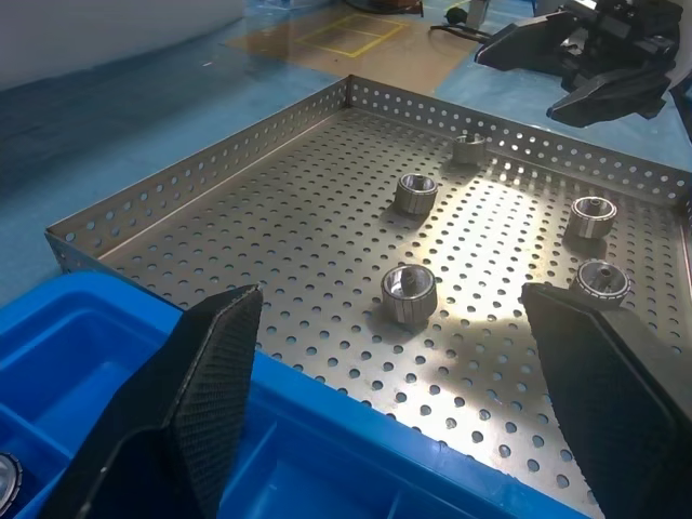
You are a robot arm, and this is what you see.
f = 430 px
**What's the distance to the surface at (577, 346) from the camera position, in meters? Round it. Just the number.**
0.08

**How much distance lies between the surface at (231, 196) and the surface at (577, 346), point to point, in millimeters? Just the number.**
330

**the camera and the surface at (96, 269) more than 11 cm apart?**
Yes.

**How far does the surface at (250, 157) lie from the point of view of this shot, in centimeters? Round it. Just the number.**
40

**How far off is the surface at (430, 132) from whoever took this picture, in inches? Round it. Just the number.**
20

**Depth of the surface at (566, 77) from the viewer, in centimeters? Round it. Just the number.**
29

